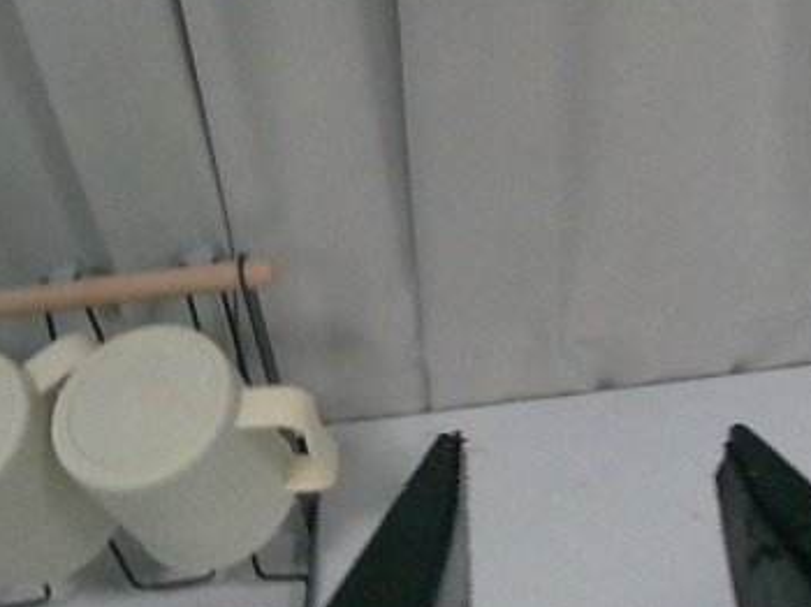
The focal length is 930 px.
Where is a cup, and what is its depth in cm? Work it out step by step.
Pixel: (179, 448)
Edge pixels: (103, 347), (279, 524)
Span in pixels = √((279 - 103)² + (524 - 347)²) = 250 px
Actual span ≈ 10.2 cm
Depth = focal length · actual span / span in pixels = 930 · 10.2 / 250 = 37.9 cm
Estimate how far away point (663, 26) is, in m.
0.397
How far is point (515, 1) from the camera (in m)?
0.391
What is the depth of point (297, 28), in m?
0.387
